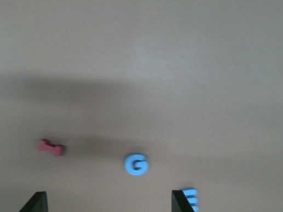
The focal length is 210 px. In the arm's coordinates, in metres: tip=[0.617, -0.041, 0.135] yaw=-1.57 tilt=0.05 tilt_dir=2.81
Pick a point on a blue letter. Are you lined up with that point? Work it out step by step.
Blue letter: pixel (135, 164)
Where the gripper would land: (117, 142)
Offset right in the picture ≈ 0.027 m
Offset up in the picture ≈ -0.029 m
Picture right, in the arm's axes = (cos(yaw), sin(yaw)) = (cos(-1.57), sin(-1.57)) = (0.001, -1.000)
Picture up, in the arm's axes = (-sin(yaw), cos(yaw)) = (1.000, 0.001)
Move = offset right × picture right + offset up × picture up = 0.027 × (0.001, -1.000) + (-0.029) × (1.000, 0.001) = (-0.029, -0.027) m
Goal = tip + move = (0.617, -0.041) + (-0.029, -0.027) = (0.588, -0.068) m
Length of the move = √((-0.029)² + (-0.027)²) = 0.040 m
Lined up (within 0.02 m)? 0.040 ≥ 0.02, so no
